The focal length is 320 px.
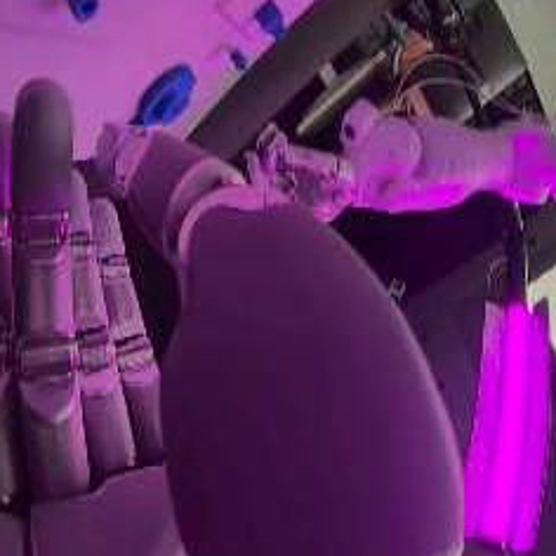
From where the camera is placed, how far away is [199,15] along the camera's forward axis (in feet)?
0.666

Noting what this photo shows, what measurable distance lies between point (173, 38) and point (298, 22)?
22.7 cm

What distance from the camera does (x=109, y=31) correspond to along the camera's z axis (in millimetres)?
143

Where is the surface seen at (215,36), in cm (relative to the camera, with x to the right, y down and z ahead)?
(-4.7, -17.3, 24.9)

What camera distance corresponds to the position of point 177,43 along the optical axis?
21.4 centimetres

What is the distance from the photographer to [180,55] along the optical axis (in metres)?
0.233

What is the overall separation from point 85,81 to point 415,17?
2.513 ft

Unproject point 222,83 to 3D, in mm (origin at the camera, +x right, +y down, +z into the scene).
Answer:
(-60, -191, 359)

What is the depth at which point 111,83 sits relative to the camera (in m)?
0.188

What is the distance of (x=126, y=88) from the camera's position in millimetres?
209

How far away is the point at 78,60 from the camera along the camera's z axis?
141mm

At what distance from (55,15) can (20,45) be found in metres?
0.021

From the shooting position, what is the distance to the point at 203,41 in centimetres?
24.1

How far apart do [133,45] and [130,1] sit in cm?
3.9

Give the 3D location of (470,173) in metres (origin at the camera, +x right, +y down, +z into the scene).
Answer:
(0.288, -0.118, 0.430)

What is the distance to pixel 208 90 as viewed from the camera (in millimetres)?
343
